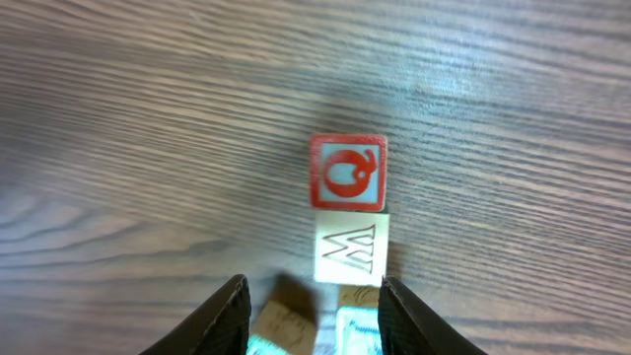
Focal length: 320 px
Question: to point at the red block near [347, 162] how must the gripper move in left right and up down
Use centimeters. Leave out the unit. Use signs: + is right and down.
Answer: [+1.3, -2.4]

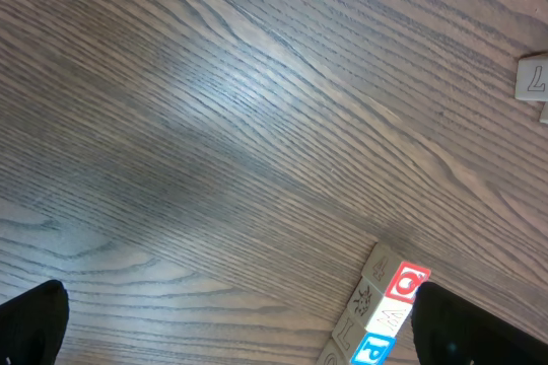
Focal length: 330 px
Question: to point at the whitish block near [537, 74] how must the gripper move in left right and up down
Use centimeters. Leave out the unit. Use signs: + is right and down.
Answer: [+21.2, -4.0]

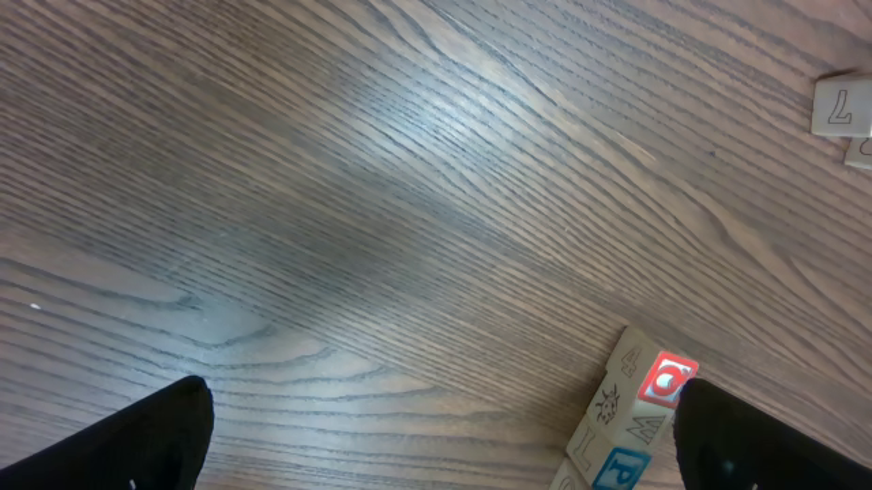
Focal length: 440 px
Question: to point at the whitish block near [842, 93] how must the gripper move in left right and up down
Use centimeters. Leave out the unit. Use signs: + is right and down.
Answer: [+21.1, -4.3]

